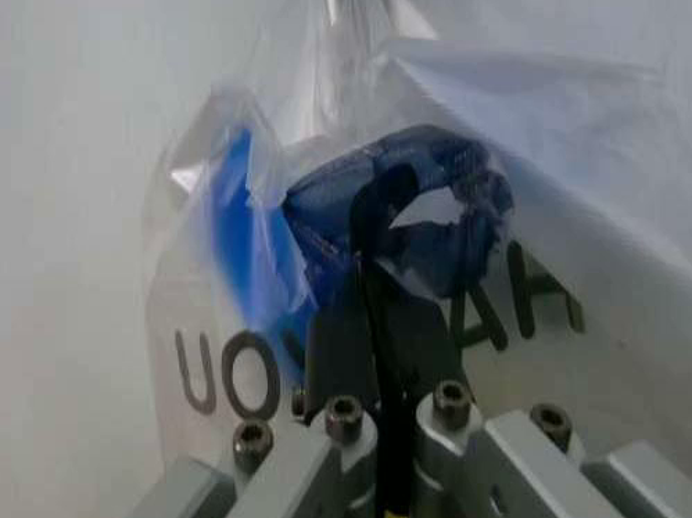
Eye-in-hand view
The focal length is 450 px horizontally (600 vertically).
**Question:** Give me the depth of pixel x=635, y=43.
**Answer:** 208mm

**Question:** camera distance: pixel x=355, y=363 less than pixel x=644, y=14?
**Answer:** Yes

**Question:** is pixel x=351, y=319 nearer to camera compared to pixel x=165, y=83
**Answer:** Yes

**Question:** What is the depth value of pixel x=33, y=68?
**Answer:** 297mm

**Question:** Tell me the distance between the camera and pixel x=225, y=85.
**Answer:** 261mm

